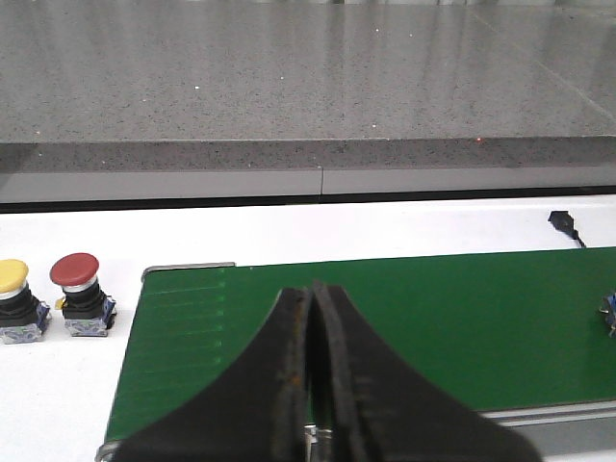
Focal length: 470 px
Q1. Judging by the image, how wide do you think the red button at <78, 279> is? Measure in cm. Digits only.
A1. 3.7

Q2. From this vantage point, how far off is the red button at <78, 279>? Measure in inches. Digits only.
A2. 15.4

